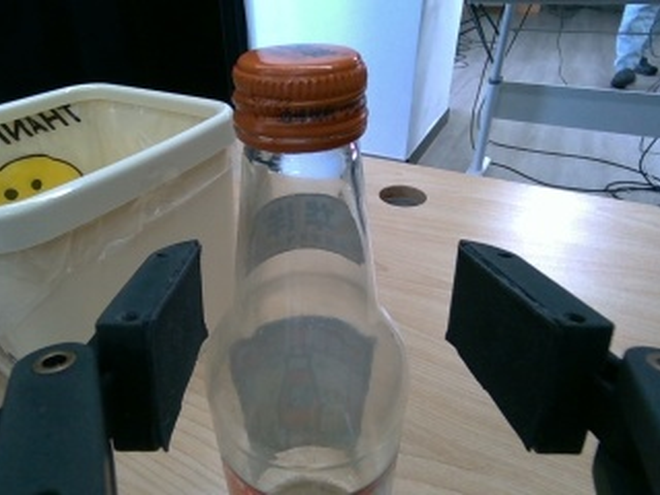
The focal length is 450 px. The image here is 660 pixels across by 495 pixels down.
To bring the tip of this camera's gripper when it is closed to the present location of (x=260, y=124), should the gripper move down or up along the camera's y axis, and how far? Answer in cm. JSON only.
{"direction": "up", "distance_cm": 3.2}

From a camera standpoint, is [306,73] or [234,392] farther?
[234,392]

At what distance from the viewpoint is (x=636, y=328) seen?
0.33m

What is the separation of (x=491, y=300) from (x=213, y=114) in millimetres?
220

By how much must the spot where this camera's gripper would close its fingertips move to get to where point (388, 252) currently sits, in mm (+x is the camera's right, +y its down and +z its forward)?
(52, -4, 286)

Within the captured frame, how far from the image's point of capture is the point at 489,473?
0.23m

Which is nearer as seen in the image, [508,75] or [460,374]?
[460,374]

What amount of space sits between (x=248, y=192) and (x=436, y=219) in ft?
1.21

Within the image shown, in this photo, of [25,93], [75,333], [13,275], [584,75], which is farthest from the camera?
[584,75]

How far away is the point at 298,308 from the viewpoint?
10.9 centimetres

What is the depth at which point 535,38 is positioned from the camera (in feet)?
14.26

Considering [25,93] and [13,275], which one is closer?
[13,275]

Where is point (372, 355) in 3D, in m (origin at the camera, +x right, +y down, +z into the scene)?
(0.011, 0.029, 0.119)

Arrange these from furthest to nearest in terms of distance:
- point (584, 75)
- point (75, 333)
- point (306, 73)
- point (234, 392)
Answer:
point (584, 75) > point (75, 333) > point (234, 392) > point (306, 73)

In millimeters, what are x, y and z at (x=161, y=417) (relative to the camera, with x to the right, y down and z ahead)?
(-28, 28, 72)

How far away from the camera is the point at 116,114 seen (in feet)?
1.02

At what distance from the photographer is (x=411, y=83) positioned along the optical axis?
1.78 meters

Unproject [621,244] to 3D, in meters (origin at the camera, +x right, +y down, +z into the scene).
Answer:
(0.254, -0.003, 0.416)

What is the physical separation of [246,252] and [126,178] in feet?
0.37

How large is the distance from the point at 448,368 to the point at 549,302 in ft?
0.74

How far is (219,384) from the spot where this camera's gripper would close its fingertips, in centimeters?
4.2

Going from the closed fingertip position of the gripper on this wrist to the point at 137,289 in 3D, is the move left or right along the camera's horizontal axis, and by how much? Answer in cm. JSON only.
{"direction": "left", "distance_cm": 3.2}

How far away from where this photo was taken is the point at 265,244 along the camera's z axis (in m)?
0.10

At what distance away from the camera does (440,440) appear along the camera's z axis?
24.8 centimetres

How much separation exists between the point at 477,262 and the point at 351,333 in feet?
0.12

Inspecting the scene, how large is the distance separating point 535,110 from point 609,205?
1477 millimetres

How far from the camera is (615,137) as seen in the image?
2.36 m
